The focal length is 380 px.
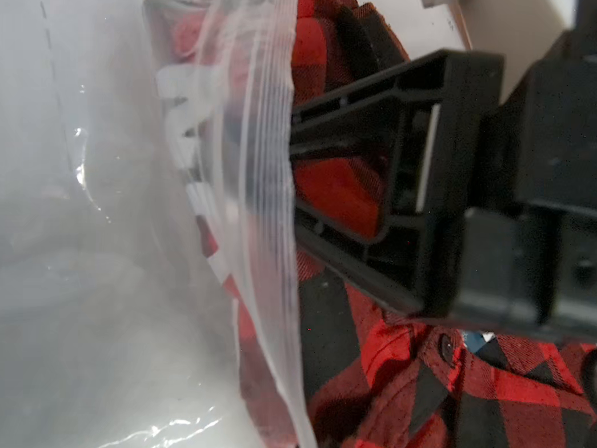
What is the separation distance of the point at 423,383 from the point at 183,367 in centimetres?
10.3

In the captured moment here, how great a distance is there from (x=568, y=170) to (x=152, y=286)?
15.0 cm

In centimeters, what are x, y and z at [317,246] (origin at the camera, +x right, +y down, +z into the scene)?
(0.6, 0.6, 11.5)

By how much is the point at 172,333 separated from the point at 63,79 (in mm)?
114

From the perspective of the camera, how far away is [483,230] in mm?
83

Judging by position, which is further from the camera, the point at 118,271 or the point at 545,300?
the point at 118,271

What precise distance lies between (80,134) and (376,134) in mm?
126

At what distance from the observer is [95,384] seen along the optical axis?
150 millimetres

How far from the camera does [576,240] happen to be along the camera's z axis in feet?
0.253

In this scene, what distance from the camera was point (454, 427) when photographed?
17.1 cm

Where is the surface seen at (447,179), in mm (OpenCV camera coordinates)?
(39, -11, 100)

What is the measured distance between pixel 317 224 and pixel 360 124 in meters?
0.039

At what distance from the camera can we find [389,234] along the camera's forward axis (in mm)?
105

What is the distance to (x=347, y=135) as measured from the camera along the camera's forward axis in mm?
138

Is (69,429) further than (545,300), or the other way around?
(69,429)

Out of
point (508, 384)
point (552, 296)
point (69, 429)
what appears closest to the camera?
point (552, 296)

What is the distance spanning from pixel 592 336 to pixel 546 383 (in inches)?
5.31

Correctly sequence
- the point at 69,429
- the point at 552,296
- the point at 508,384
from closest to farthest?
1. the point at 552,296
2. the point at 69,429
3. the point at 508,384

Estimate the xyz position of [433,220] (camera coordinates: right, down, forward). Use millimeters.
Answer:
(35, -1, 97)

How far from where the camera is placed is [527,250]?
8.0cm

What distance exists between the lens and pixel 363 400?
15.4 centimetres

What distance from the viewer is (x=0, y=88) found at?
0.167m
